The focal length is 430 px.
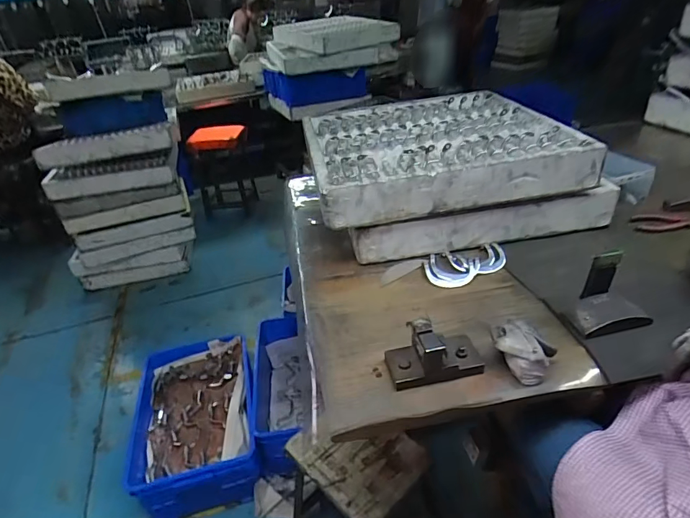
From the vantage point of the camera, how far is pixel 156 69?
2266 millimetres

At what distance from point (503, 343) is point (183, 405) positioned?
117.6 centimetres

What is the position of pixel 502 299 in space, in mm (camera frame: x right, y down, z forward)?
(282, 71, 773)

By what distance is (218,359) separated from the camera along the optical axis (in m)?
1.630

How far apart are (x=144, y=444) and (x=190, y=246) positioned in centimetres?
126.9

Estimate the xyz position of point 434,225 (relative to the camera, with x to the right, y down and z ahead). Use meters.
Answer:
(0.179, -0.068, 0.871)

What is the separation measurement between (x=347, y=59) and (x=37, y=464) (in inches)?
99.90

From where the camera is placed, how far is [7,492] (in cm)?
147.8

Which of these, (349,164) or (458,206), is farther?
(349,164)

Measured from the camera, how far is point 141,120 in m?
2.492

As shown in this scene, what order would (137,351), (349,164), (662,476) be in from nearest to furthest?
(662,476) < (349,164) < (137,351)

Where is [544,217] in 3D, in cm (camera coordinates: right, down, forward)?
(41.3, -8.7, 89.6)

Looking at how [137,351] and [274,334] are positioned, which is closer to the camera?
[274,334]

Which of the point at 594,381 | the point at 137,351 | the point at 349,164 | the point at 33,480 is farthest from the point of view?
the point at 137,351

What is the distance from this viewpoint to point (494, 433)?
780mm

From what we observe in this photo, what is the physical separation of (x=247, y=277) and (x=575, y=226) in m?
1.838

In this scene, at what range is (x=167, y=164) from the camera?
2.207 m

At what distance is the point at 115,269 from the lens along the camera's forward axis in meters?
2.296

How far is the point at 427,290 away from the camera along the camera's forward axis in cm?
81.5

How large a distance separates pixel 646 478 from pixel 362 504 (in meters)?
0.531

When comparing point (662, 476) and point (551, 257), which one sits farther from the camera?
point (551, 257)

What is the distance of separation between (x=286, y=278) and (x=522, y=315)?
1229 millimetres

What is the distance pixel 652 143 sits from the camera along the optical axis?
1.409 metres
